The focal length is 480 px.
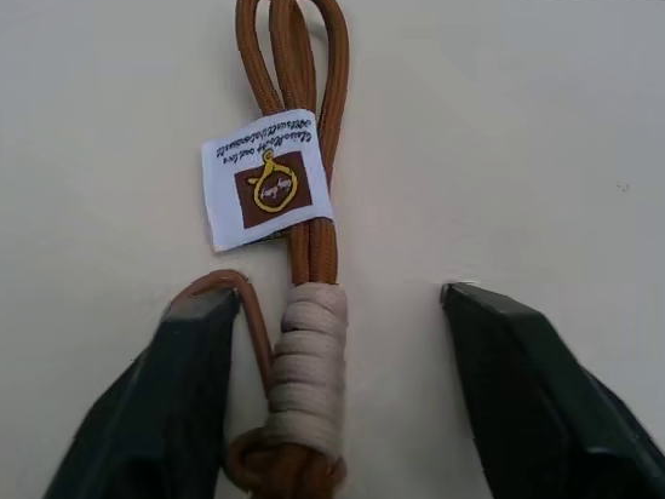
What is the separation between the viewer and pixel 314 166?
4.13 inches

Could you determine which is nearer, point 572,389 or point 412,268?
point 572,389

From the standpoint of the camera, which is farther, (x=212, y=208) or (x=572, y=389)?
(x=212, y=208)

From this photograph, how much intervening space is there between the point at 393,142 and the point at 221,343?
0.228 ft

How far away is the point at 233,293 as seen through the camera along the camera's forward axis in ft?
0.320

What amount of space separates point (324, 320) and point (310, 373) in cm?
1.1

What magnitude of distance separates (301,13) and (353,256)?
0.065 metres

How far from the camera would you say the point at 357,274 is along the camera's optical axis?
108 mm

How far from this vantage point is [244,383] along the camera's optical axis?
0.095 meters

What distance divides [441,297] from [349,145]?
0.151ft

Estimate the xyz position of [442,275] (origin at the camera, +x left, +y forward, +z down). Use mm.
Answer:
(-24, 107, 6)

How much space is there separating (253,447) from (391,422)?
2.8 centimetres

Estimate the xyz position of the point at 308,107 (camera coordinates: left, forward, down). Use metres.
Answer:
(0.006, 0.114, -0.034)

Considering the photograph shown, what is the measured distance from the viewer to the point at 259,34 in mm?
137

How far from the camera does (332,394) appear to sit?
0.085 metres

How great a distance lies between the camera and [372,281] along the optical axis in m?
0.107

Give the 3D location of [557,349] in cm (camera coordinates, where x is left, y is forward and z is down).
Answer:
(-3.2, 6.9, 1.4)

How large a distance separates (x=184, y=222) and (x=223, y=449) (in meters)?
0.056

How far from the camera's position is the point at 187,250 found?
112 millimetres

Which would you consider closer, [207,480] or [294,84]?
[207,480]

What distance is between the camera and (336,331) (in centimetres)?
9.2
